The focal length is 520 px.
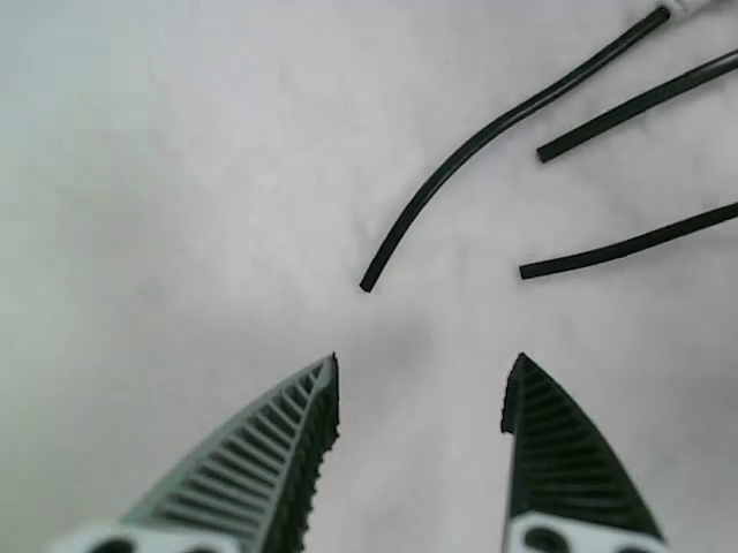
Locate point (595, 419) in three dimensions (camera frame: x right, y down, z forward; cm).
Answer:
(6.4, 4.0, 14.1)

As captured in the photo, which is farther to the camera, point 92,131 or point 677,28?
point 92,131

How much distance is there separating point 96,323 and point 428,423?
10.6 centimetres

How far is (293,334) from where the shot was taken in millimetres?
154

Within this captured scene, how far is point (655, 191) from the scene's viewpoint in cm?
14.3

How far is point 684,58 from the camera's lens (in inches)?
5.66

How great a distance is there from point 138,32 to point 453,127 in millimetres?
105

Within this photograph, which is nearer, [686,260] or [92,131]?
[686,260]

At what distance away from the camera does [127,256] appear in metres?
0.16

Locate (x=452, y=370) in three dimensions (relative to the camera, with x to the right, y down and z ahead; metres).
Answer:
(0.027, 0.028, 0.147)

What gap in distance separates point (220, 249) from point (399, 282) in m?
0.06

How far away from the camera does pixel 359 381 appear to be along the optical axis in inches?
5.93

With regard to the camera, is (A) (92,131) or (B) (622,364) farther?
(A) (92,131)

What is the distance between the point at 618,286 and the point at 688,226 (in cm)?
2.4

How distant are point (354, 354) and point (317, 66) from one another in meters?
0.09

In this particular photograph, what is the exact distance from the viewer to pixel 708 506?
0.14 meters

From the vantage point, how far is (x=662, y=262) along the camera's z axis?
142mm

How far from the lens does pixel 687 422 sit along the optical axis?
13.8cm

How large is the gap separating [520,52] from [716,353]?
98 millimetres

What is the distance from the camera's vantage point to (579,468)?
9.2cm

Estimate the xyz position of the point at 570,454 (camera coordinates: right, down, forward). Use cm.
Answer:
(3.9, 3.3, 9.5)
